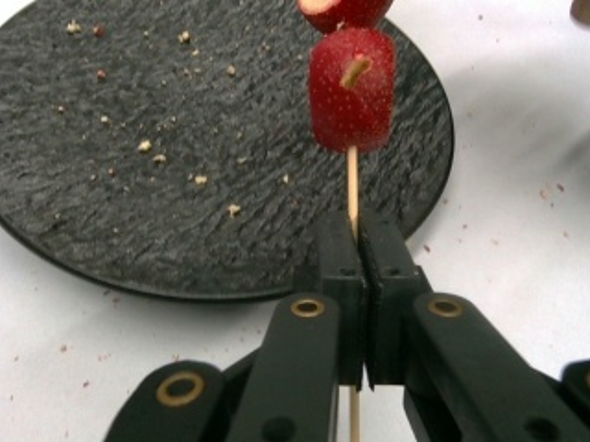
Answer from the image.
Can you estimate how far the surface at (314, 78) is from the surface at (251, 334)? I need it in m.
0.09
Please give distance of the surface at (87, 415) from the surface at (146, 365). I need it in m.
0.02
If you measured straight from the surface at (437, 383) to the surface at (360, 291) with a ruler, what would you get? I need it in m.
0.02
